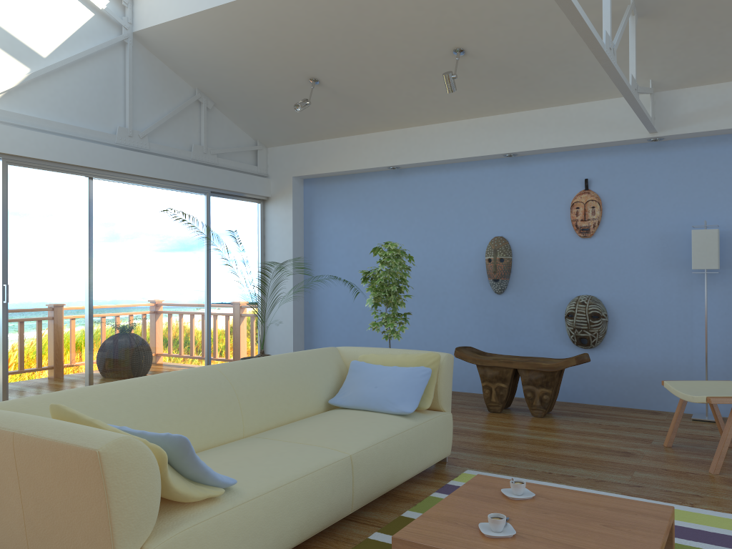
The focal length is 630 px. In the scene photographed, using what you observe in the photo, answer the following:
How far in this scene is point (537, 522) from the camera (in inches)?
89.7

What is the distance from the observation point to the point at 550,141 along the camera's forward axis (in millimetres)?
5439

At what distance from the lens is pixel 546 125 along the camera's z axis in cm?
545

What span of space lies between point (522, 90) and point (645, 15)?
1175 mm

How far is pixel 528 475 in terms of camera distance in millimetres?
3497

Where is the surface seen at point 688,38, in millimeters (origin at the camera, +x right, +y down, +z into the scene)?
(2249, -1646, 4417)

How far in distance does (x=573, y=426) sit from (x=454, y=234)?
86.8 inches

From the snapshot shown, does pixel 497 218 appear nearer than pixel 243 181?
Yes

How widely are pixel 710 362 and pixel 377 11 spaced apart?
3.74 meters

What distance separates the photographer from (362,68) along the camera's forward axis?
5.41 meters

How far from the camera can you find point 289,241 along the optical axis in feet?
22.7

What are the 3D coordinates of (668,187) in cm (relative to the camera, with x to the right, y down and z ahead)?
(245, -70, 514)

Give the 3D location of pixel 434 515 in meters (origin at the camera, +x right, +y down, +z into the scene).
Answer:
(0.26, 0.89, 2.35)

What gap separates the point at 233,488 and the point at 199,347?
4.14 m

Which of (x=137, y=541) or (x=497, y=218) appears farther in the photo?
(x=497, y=218)

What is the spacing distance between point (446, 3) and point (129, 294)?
3518mm

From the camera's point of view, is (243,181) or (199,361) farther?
(243,181)

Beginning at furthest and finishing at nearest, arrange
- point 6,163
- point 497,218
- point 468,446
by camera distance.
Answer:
point 497,218
point 6,163
point 468,446

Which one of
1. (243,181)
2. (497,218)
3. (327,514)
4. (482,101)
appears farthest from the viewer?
(243,181)

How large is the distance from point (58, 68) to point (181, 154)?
1304 millimetres

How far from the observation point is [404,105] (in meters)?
5.81

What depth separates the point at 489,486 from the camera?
2.68 meters

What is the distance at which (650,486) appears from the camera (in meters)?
3.31
